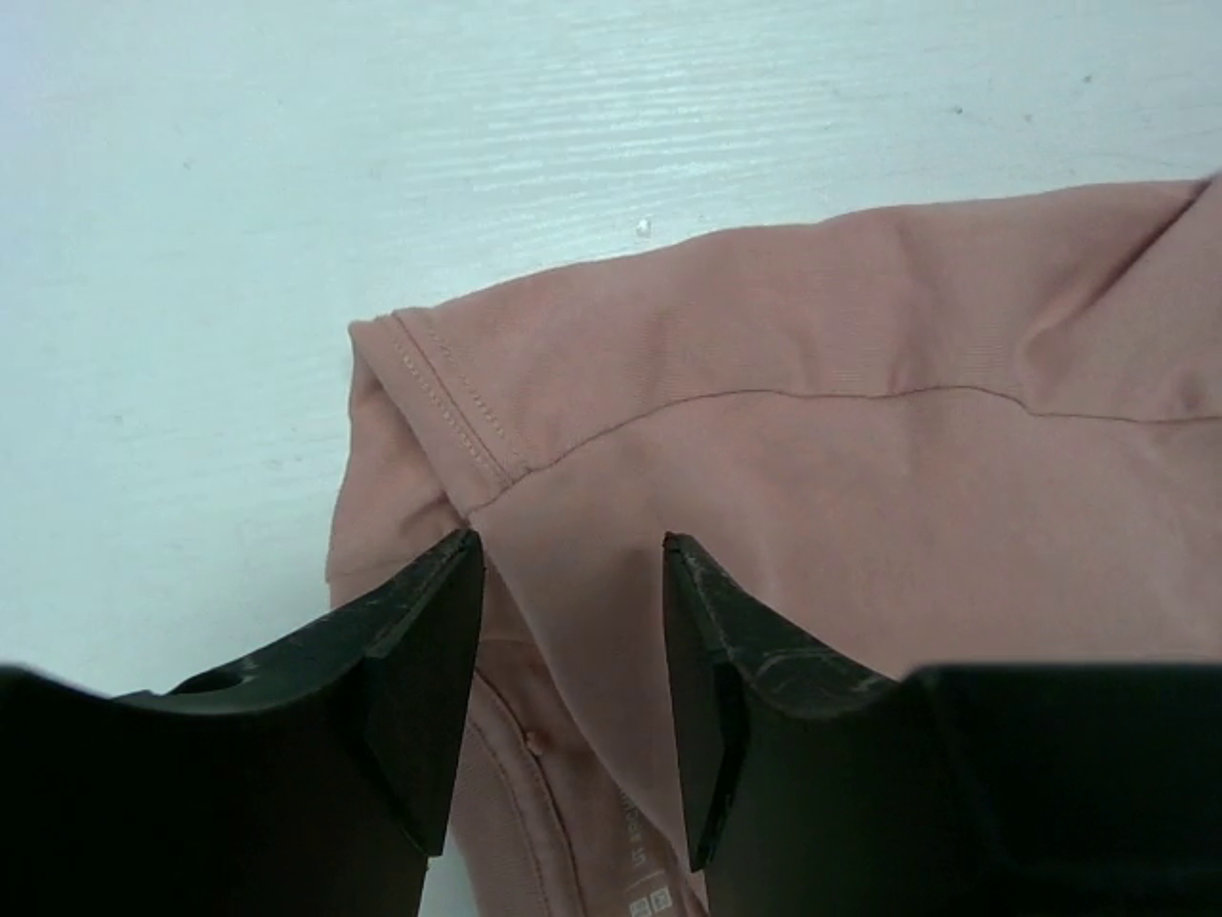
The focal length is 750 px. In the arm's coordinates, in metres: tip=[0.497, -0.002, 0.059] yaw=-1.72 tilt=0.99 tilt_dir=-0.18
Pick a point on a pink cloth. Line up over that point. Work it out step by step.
Pink cloth: at (930, 421)
Spot straight below the gripper: (569, 549)
Error right in the image: about 0.084 m
Error up in the image: about 0.030 m
Image right, in the arm's axes = (cos(yaw), sin(yaw)) = (cos(-1.72), sin(-1.72)) = (-0.149, -0.989)
Image up, in the arm's axes = (-sin(yaw), cos(yaw)) = (0.989, -0.149)
Move = error right * image right + error up * image up = 0.084 * (-0.149, -0.989) + 0.030 * (0.989, -0.149) = (0.017, -0.088) m
Goal = tip + move = (0.497, -0.002) + (0.017, -0.088) = (0.514, -0.090) m
Length of the move = sqrt(0.017^2 + (-0.088)^2) = 0.090 m
Lined up before moving (within 0.02 m)? 0.090 >= 0.02, so no
